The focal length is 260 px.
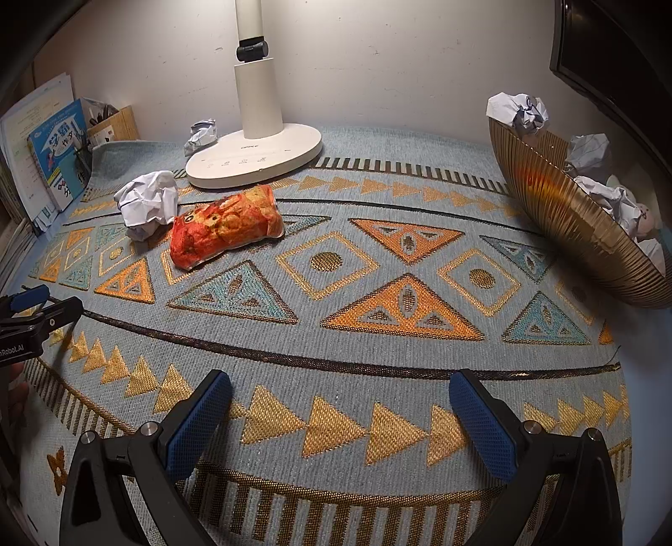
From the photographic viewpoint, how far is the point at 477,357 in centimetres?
10.9

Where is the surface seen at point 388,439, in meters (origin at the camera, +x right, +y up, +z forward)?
(0.020, -0.058, 0.092)

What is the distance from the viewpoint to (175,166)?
0.883ft

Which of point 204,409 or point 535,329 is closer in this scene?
point 204,409

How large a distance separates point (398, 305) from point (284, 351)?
6.0cm

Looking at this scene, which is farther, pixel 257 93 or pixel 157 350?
pixel 257 93

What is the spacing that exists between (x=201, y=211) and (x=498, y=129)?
22.3 centimetres

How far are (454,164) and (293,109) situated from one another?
0.736ft

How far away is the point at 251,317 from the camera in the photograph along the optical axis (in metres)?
0.126

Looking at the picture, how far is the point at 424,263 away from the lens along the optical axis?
0.477 ft

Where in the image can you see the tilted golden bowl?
(558,213)

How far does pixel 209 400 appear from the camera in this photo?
85mm

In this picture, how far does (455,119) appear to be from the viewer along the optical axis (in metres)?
0.267

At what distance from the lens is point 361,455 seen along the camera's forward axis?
0.088 metres

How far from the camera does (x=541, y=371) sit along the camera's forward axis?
3.99 inches

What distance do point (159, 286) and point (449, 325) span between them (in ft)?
0.583

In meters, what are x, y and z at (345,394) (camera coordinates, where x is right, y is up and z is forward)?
(0.003, -0.042, 0.103)

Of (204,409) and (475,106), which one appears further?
(475,106)

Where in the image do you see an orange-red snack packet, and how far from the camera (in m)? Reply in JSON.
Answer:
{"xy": [225, 227], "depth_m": 0.150}
